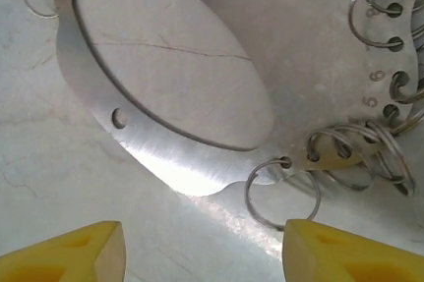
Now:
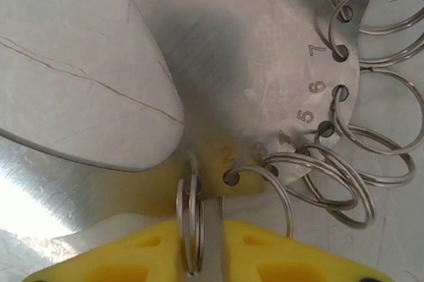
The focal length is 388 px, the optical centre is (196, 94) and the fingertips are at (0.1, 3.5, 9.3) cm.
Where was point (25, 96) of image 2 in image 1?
[197, 78]
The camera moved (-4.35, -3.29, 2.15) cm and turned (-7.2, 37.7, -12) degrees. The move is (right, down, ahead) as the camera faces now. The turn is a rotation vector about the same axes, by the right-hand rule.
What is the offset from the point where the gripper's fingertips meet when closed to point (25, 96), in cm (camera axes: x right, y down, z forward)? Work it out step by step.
In image 1: (197, 78)
Lens distortion: small
Corrected for the turn = (197, 78) rotated by (7.2, -37.7, 12) degrees = (-91, -16)
Parallax in x = -91 − 25 = -116 px
Pixels from centre = -91 − 196 = -287 px
Depth = (focal length × move right − pixels from centre × move ahead) / parallax = (388 × (-4.35) − (-287) × 2.15) / (-116) = (-1687.8 − (-617.05)) / (-116) = -1070.75 / (-116) = 9.2 cm
Right of the camera = (x − centre x) × depth / focal length = (25 − 196) × 9.2 / 388 = -4.1 cm
Down from the camera = (y − centre y) × depth / focal length = (96 − 94) × 9.2 / 388 = 0.0 cm
Offset = (right, down, depth) − fingertips = (-4.1, 0.0, 9.2) − (0.1, 3.5, 9.3) = (-4.2, -3.5, -0.1) cm
If I closed now, would that point be between the fingertips? no
